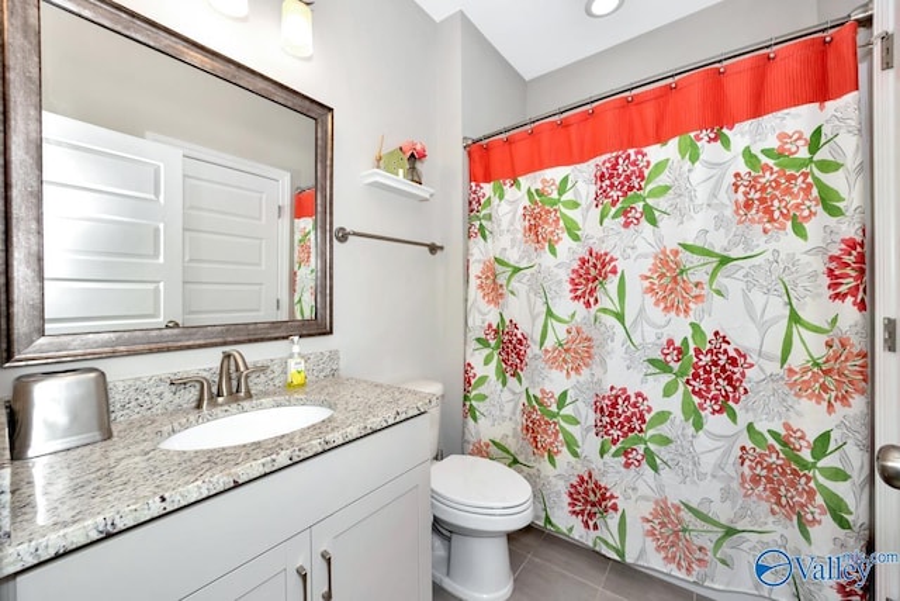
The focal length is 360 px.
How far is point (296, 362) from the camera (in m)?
1.264
